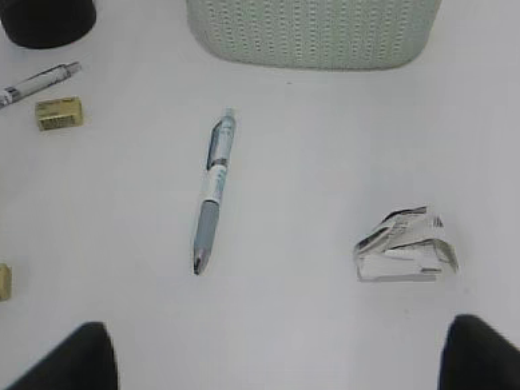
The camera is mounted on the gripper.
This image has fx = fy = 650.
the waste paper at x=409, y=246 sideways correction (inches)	right: 3
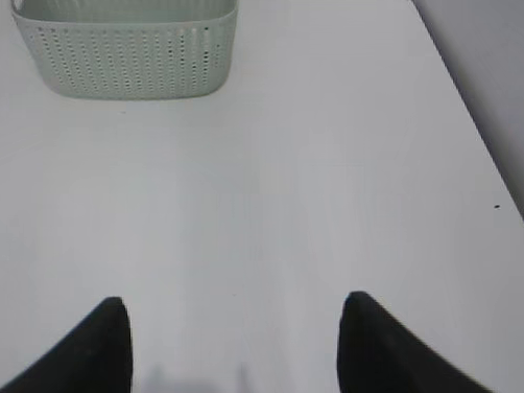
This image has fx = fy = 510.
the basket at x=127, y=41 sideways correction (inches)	left: 4
